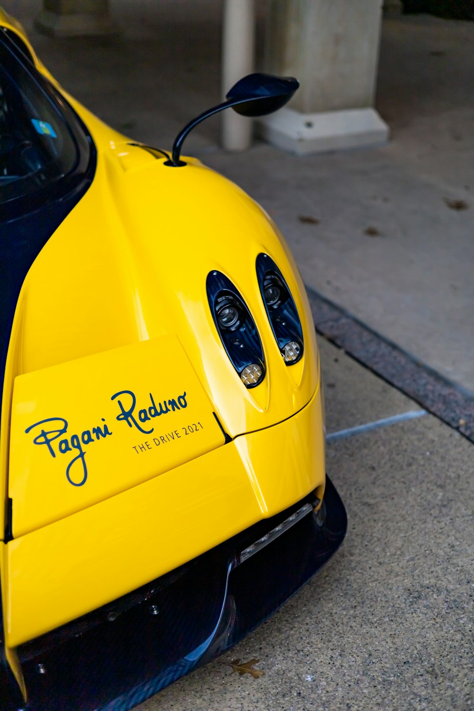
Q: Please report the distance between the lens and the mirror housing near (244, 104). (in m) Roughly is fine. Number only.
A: 2.9
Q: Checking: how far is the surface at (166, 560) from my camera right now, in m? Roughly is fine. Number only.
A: 2.2
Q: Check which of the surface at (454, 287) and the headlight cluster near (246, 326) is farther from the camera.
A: surface at (454, 287)
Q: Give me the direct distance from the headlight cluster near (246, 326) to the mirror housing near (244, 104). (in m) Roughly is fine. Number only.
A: 0.7
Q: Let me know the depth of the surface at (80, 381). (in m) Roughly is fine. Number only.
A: 2.3
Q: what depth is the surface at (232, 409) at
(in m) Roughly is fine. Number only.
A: 2.4
